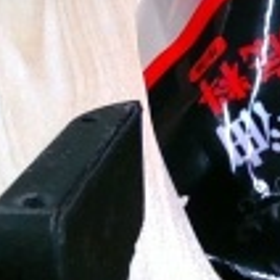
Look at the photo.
From this vantage point, how far off is point 236,170? No need to be exact.
=> 107 millimeters
what's the gap in depth from point 252,6 to point 120,93
No need to be exact.
=> 60 millimeters
how about point 186,35, is it farther than 90 millimeters from the camera
Answer yes or no.
=> yes
What's the straight distance from point 252,202 over to point 69,91? No need to be exact.
=> 92 millimeters
camera to point 69,91 longer than camera to point 252,202? Answer yes or no.
=> yes
